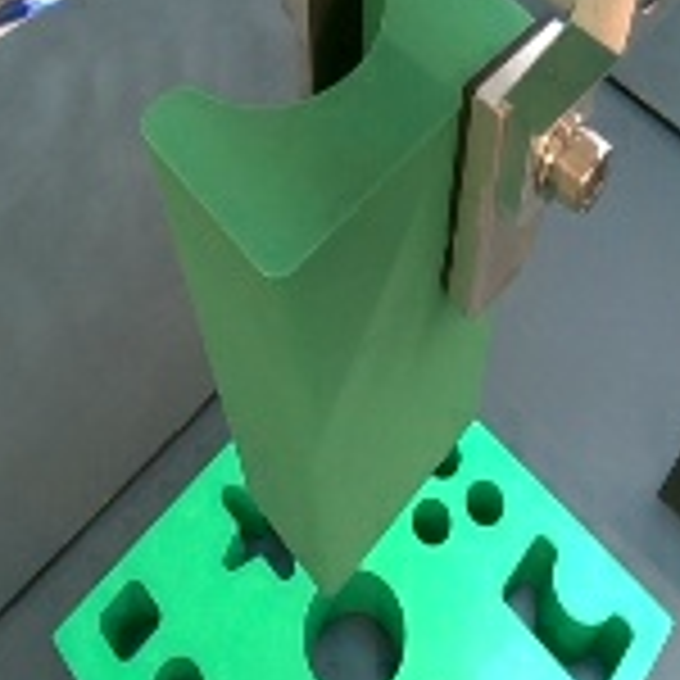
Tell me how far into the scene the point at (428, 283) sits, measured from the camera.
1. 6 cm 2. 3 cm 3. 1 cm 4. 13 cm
4.
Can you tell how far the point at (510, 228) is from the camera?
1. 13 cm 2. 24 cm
1.
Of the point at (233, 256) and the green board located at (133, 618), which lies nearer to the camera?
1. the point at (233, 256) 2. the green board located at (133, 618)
1.
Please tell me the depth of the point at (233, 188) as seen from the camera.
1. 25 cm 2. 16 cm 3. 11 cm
3.
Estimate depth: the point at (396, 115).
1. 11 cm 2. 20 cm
1.
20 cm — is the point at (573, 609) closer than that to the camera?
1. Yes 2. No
2.
